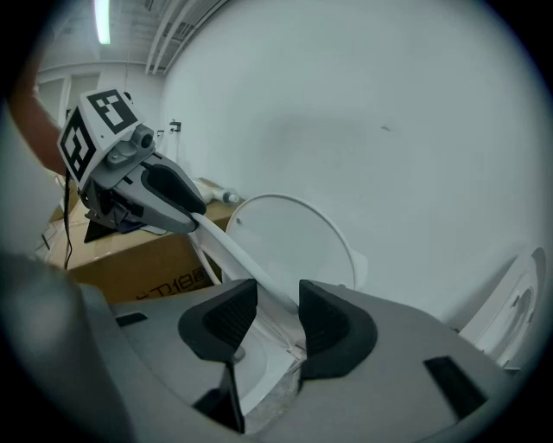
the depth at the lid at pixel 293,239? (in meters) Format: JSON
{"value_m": 0.250}

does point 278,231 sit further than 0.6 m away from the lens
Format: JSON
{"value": false}

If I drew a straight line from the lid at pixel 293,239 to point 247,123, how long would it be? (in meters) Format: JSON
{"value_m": 0.571}

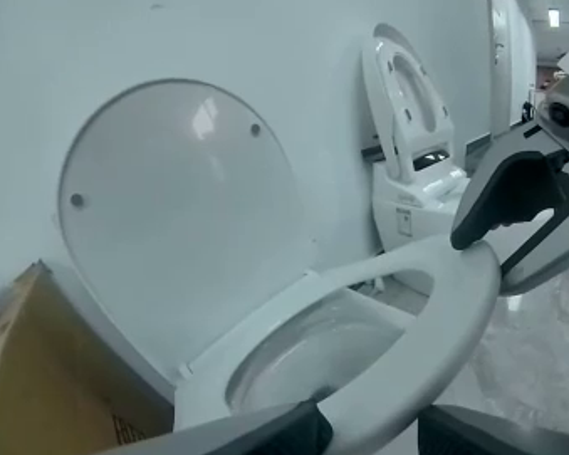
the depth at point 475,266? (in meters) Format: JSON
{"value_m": 0.144}

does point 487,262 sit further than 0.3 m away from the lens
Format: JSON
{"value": false}

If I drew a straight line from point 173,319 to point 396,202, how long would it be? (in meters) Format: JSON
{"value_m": 0.734}

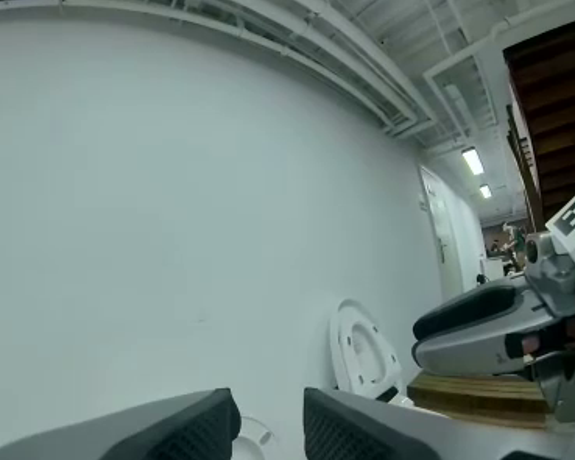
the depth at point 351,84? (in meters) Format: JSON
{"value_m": 1.791}

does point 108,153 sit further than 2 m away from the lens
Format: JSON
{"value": false}

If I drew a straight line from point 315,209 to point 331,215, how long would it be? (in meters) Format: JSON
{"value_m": 0.129}

